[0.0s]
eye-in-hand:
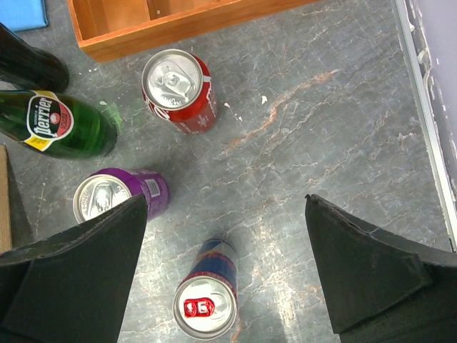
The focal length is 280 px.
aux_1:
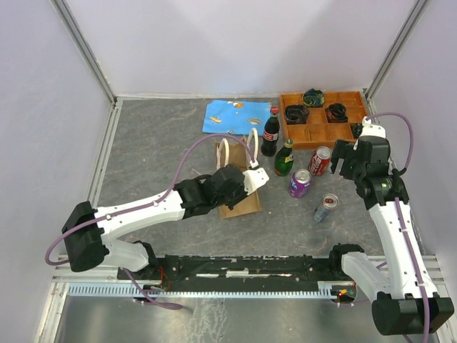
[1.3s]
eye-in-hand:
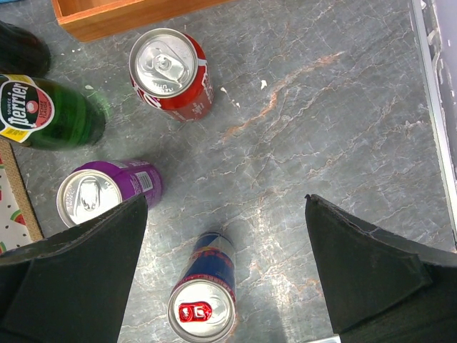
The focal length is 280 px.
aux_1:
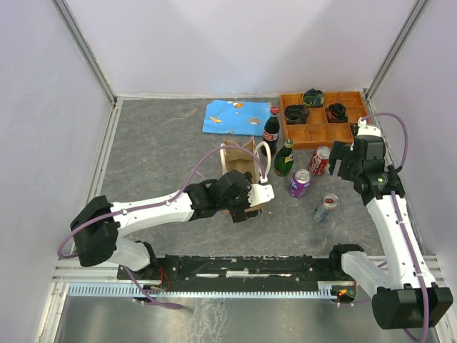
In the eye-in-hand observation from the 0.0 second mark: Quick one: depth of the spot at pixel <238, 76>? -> The distance from the camera to the spot at pixel <238, 76> is 35.4 centimetres.
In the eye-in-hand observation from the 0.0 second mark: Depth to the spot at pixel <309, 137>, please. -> From the look of it, the spot at pixel <309, 137> is 35.0 centimetres from the camera.
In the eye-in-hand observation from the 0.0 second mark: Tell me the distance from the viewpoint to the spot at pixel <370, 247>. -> The spot at pixel <370, 247> has a depth from the camera of 8.3 centimetres.
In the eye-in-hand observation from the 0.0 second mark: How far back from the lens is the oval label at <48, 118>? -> The range from the camera to the oval label at <48, 118> is 23.7 centimetres.
